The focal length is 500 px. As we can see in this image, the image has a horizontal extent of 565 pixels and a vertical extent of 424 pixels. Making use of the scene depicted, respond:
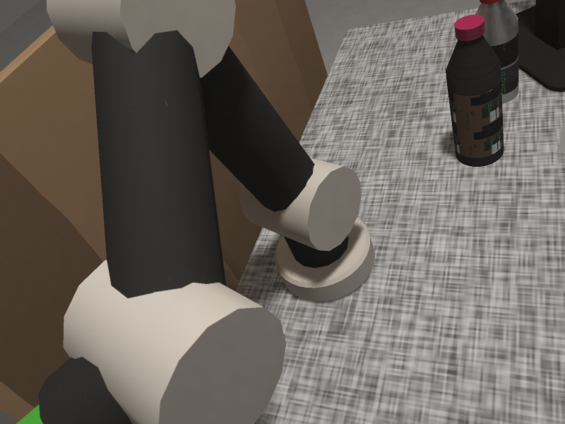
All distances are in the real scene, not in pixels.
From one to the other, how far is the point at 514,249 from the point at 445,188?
0.407ft

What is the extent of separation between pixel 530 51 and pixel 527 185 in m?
0.27

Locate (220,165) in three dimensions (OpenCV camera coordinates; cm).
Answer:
(-9.0, -6.8, 73.4)

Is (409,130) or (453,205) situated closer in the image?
(453,205)

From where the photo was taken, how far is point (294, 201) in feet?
1.58

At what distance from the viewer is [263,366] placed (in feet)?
0.92

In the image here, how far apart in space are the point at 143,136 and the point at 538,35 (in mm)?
699

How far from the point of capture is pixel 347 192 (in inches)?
20.10

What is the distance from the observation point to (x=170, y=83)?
0.30 metres

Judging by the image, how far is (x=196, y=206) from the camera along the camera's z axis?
11.36 inches

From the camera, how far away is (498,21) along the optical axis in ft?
2.06

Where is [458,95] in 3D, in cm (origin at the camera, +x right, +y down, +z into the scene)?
(20.1, -13.3, 57.4)

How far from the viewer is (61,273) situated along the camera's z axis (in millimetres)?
486

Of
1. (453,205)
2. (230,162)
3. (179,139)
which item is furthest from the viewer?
(453,205)

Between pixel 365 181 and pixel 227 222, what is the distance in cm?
21.4

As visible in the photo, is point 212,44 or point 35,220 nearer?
point 212,44

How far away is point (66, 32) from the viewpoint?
34.2 centimetres

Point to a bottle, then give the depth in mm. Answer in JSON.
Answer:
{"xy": [475, 95], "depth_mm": 563}
